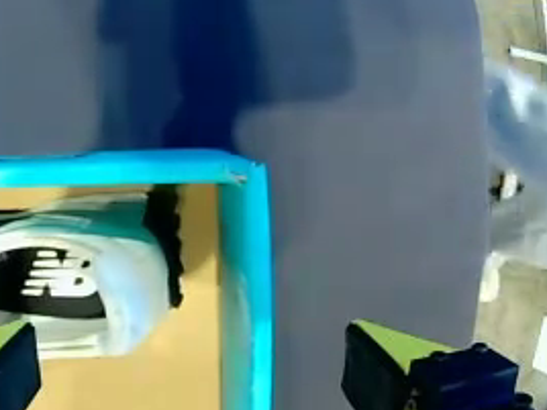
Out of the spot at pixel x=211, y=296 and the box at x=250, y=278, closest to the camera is the box at x=250, y=278.
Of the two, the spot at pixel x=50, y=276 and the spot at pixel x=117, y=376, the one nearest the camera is the spot at pixel x=50, y=276.
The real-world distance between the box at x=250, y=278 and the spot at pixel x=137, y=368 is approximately 188 millimetres.
